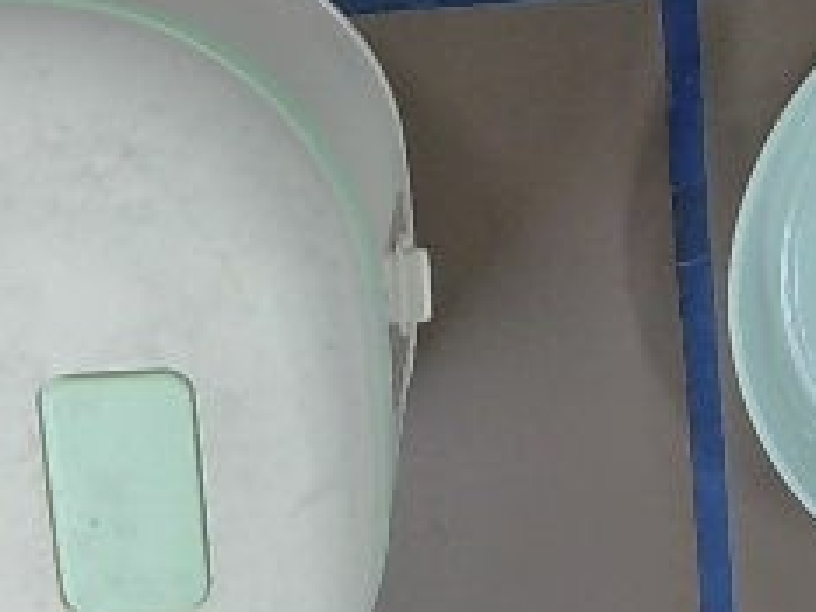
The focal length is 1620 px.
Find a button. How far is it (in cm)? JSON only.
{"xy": [127, 494], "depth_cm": 28.0}
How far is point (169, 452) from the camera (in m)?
0.279
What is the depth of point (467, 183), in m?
0.461
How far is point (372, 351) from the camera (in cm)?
30.5
